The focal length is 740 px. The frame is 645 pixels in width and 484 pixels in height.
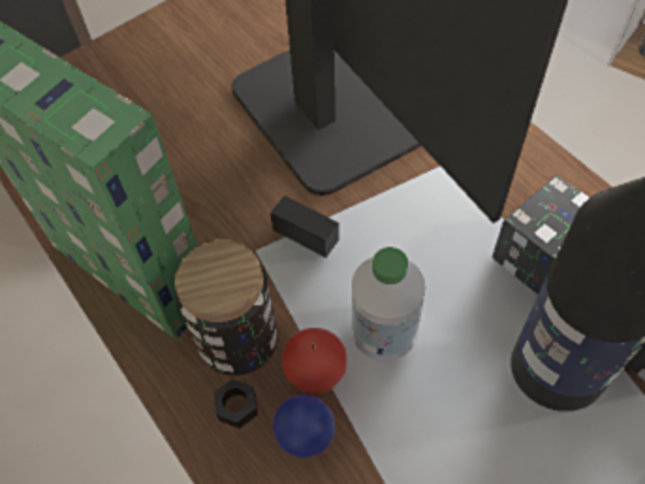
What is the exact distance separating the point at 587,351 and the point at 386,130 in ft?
1.252

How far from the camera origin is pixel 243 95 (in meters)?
0.917

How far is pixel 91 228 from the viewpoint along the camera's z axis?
0.640m

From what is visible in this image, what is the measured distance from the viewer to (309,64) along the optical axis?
80.6 centimetres

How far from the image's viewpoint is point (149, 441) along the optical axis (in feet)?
5.265

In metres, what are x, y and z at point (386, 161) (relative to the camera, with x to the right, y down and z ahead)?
(0.071, -0.092, 0.856)

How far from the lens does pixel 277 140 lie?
2.876 ft

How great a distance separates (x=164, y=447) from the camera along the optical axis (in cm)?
159.7

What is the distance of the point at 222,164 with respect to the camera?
87.3 cm

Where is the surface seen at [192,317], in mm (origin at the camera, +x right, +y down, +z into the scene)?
(-114, 66, 637)

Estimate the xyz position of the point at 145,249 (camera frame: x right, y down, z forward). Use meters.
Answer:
(-0.151, 0.006, 0.617)

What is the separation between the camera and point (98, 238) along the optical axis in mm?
647

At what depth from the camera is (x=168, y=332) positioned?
750mm
